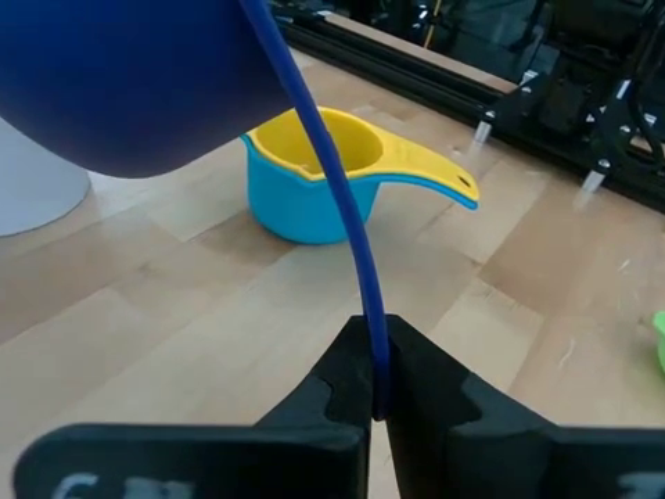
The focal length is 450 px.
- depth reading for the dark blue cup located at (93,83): 8.2 centimeters.
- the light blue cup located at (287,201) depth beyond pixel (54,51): 17.7 centimeters.
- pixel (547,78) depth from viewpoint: 41.0 centimeters.
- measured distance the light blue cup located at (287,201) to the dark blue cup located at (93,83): 17.4 centimeters.
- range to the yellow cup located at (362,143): 28.9 centimeters.
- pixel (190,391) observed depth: 19.4 centimeters.
